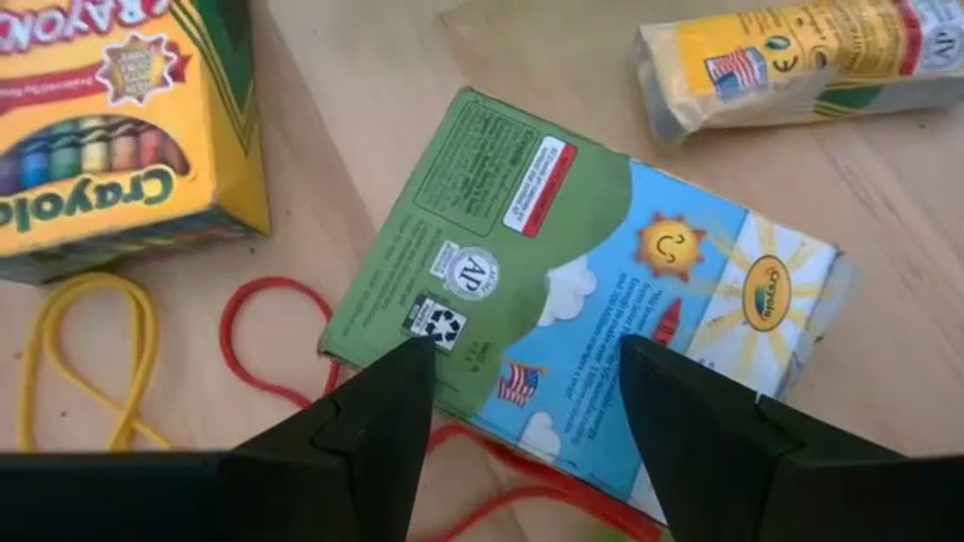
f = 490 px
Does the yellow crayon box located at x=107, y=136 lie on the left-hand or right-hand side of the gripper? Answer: Left
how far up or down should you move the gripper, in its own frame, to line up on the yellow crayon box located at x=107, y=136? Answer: Up by 4.7 centimeters
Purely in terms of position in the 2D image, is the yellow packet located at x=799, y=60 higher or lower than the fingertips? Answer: Higher
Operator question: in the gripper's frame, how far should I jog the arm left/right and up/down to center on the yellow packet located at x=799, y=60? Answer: Right by 6.9 centimeters, then up by 6.5 centimeters
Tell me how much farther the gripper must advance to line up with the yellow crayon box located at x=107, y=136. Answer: 3.3 centimeters
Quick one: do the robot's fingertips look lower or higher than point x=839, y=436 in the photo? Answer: Higher
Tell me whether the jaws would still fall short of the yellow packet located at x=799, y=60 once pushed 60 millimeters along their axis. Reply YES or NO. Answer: NO
